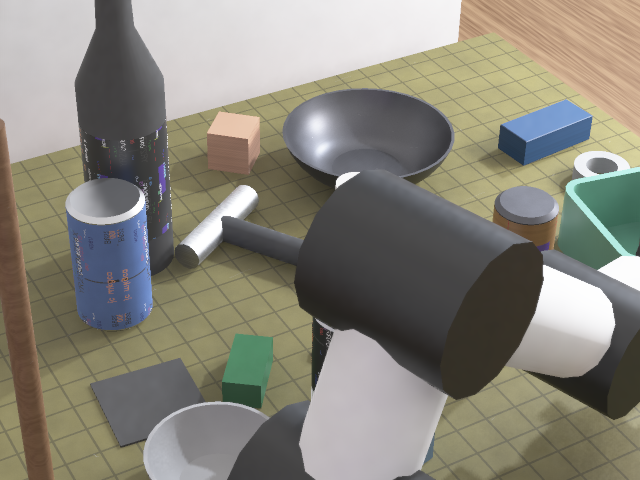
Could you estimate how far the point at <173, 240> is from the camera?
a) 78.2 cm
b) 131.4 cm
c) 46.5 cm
b
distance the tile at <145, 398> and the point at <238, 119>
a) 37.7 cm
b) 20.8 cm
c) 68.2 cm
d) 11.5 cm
a
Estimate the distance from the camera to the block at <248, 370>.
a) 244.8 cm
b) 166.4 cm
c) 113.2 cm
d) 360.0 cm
c
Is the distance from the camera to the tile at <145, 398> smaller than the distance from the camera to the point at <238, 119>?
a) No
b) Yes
b
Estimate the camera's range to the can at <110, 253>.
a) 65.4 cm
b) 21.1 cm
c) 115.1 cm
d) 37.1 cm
c
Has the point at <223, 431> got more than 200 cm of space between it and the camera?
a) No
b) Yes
a
